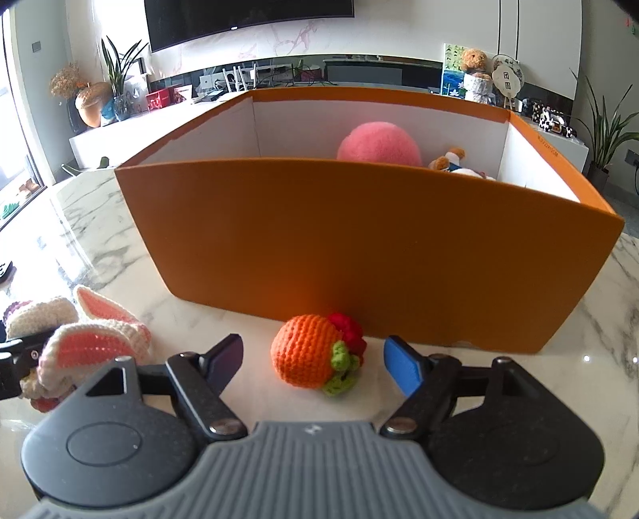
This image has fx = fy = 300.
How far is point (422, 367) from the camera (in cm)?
9.3
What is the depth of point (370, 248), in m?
0.144
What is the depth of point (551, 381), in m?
0.149
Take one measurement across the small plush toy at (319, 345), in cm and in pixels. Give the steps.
True span ≈ 4.0 cm
Edge pixels: (308, 388), (327, 317)
Apparent span = √((327 - 308)² + (388 - 317)²) = 73 px
